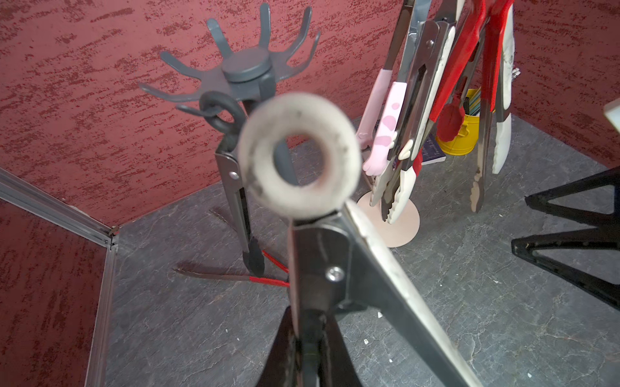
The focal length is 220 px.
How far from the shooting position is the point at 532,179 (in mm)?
493

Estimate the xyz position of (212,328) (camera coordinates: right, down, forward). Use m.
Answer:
(-0.186, 0.249, 0.425)

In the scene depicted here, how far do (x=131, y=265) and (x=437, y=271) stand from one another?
2.254 ft

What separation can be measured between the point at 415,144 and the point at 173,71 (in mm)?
460

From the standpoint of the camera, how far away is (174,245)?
540 mm

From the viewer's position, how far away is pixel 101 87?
0.401 meters

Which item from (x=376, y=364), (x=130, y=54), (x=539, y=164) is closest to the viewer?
(x=376, y=364)

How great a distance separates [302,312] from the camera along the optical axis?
7.1 centimetres

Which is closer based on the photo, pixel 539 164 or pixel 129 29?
pixel 129 29

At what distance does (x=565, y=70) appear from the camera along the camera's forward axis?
51.8 cm

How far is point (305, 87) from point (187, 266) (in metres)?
0.498

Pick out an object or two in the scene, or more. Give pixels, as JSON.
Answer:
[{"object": "ring", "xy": [298, 107]}]

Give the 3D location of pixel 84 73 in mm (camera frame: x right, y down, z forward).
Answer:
(-391, -195, 379)

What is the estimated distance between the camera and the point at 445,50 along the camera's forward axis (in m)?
0.183

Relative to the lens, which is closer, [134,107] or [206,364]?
[206,364]

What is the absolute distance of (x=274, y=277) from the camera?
18.09 inches

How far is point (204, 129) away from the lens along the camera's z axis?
0.533 m

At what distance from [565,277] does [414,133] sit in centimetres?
16.8
